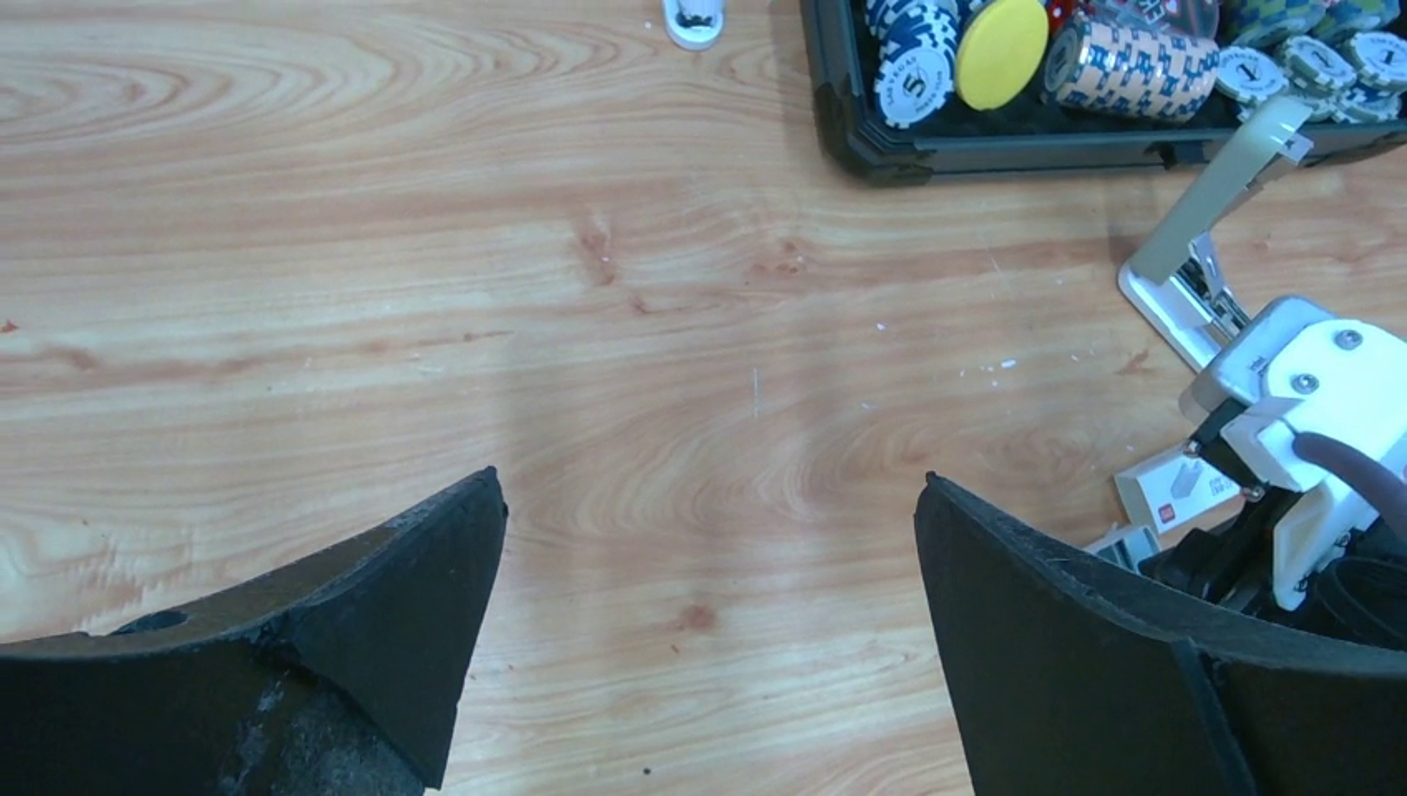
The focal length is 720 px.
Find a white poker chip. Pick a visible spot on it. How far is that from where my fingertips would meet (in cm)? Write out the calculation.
Where the fingertips would meet: pixel (709, 488), depth: about 14.9 cm
White poker chip: pixel (1316, 67), depth: about 36.0 cm
Ahead = object depth - fingertip depth = 36.0 - 14.9 = 21.1 cm
Right of the fingertips: about 30.6 cm
Down from the fingertips: about -18.9 cm
Distance = sqrt(ahead^2 + right^2 + down^2) = sqrt(21.1^2 + 30.6^2 + (-18.9)^2) = 41.7 cm
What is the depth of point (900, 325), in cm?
35.1
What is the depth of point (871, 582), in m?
0.33
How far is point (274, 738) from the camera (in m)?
0.07
